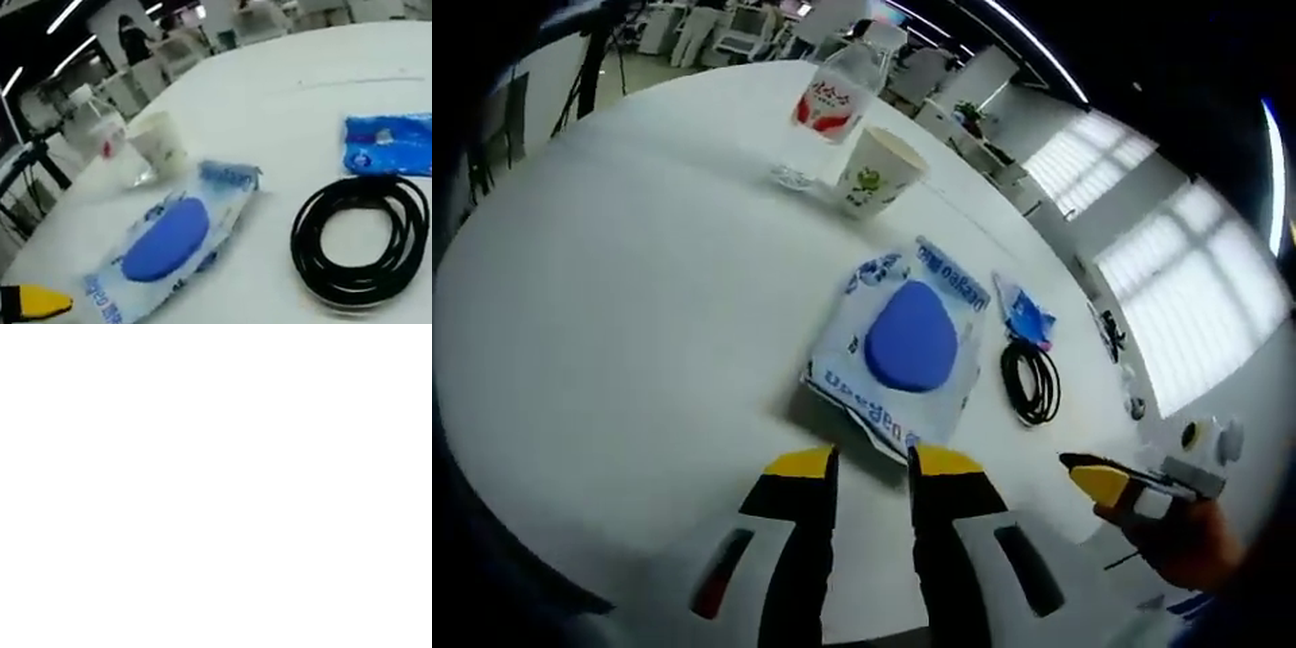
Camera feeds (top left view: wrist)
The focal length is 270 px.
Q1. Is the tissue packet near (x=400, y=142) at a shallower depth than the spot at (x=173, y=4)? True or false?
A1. true

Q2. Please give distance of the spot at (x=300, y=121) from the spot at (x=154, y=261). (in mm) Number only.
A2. 270

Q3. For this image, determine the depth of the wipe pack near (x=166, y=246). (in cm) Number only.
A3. 25.3

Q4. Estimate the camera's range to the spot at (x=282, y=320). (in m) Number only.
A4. 0.158

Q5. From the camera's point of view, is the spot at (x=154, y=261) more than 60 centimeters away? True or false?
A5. false

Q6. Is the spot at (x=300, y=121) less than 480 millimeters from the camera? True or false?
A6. true

